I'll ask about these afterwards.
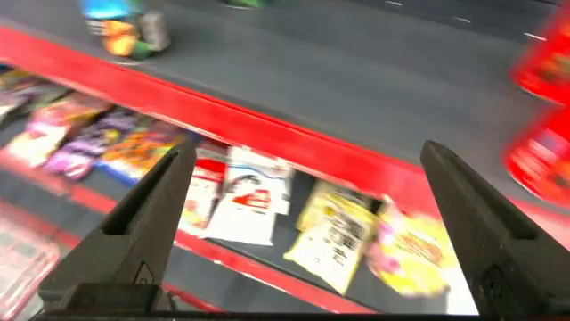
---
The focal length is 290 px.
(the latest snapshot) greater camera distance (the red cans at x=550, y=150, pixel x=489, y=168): pixel x=489, y=168
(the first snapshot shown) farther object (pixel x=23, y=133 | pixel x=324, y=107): pixel x=23, y=133
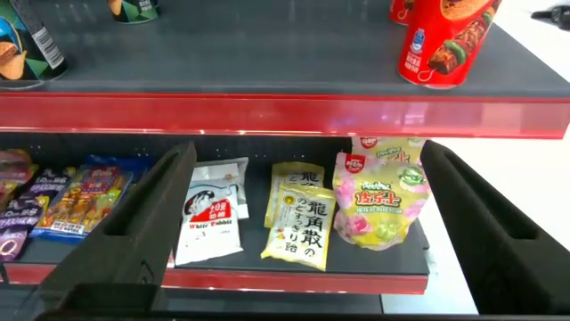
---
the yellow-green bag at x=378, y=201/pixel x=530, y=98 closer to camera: pixel x=530, y=98
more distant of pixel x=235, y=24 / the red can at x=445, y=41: pixel x=235, y=24
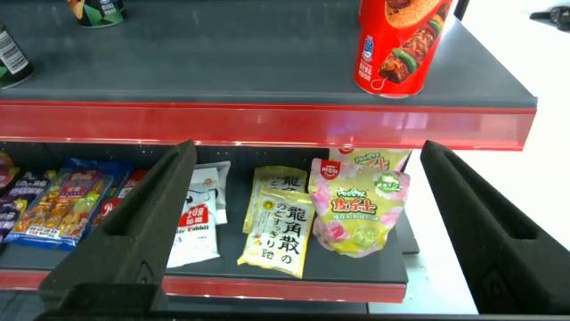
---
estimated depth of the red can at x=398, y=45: 23.0cm
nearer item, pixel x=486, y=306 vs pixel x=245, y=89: pixel x=486, y=306
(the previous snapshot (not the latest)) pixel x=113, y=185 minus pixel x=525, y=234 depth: 61.6cm
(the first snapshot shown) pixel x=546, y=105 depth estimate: 31.4cm
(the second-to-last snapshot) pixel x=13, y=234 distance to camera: 63.3cm
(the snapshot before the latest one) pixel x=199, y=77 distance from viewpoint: 29.2cm
